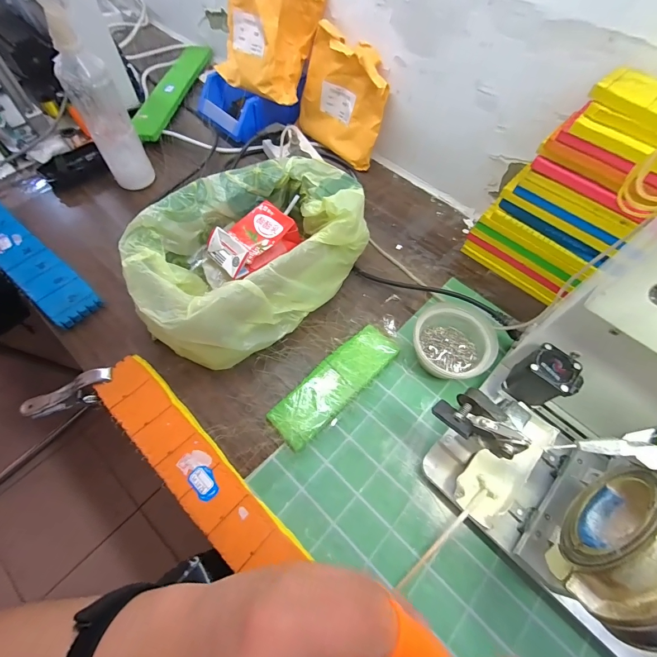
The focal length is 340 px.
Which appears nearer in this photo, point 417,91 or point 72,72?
point 72,72

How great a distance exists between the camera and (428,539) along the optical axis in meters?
0.350

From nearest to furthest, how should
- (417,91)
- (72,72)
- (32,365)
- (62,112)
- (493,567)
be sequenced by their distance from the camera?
(493,567) → (72,72) → (417,91) → (62,112) → (32,365)

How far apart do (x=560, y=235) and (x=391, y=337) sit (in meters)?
0.250

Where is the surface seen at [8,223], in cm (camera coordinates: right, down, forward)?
(-49.9, -16.3, 52.8)

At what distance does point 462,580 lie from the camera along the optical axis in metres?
0.338

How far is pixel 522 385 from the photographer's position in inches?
14.32

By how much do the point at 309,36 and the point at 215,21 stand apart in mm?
322

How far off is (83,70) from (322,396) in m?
0.512

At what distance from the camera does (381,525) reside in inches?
14.00

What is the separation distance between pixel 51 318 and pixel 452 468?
52.9 cm

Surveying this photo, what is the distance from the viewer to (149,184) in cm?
58.9

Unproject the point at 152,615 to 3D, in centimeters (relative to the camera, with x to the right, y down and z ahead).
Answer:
(-10.5, 17.2, 20.3)

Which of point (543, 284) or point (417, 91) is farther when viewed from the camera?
point (417, 91)

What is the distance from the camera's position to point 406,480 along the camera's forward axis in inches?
14.92

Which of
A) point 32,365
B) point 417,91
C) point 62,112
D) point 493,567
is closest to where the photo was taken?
point 493,567

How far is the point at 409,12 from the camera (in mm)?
456

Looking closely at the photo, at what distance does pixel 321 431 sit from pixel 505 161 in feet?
1.519

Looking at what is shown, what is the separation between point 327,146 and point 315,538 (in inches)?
24.79

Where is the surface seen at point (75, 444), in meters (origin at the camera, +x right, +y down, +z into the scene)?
(-0.715, 0.329, 0.957)

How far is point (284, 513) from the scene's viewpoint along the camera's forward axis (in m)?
0.358

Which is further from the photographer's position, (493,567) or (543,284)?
(543,284)

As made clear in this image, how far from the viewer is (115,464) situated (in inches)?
37.53
